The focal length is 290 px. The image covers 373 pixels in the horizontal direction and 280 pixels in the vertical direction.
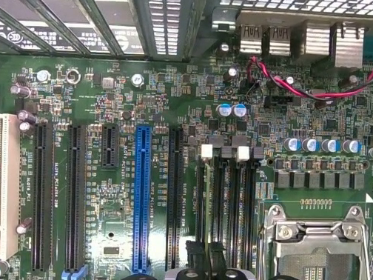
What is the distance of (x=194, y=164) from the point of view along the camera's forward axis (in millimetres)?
188

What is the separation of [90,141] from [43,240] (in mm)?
68

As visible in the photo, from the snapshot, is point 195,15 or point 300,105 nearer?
point 195,15

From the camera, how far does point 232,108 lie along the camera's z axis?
7.26 inches

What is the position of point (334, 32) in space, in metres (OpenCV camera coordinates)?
(0.084, -0.061, 0.164)

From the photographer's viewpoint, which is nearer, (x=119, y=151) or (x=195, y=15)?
(x=195, y=15)

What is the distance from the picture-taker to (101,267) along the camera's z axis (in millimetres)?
186

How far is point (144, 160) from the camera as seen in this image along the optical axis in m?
0.182

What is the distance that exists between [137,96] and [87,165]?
0.054 m

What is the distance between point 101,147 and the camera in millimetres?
186

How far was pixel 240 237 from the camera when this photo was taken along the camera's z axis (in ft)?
0.621

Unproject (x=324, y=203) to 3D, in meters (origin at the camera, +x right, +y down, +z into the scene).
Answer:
(0.093, 0.043, 0.193)

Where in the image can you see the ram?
(209, 213)

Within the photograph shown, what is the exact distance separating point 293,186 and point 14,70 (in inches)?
7.53

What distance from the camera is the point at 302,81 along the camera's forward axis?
0.192 meters

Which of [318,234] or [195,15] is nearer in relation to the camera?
[195,15]

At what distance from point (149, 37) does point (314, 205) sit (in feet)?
0.488

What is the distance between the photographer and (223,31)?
16.9 centimetres
